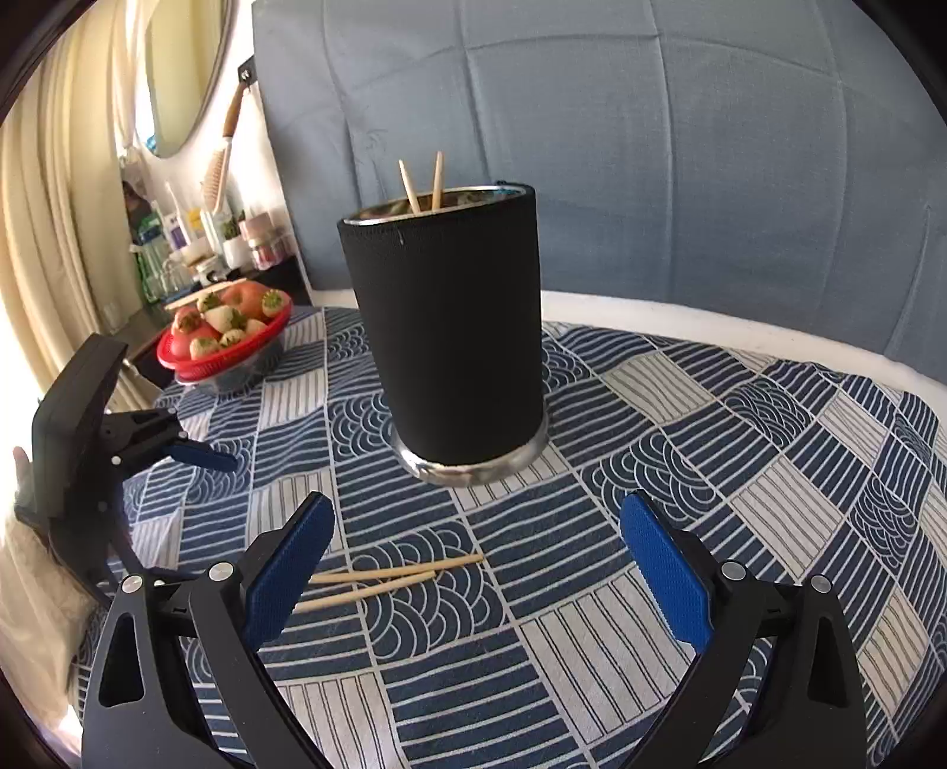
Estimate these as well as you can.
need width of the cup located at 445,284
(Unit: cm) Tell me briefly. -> roughly 9.4 cm
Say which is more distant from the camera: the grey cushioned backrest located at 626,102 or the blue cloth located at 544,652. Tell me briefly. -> That's the grey cushioned backrest.
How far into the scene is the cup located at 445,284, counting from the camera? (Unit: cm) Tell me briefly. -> Roughly 15.4 cm.
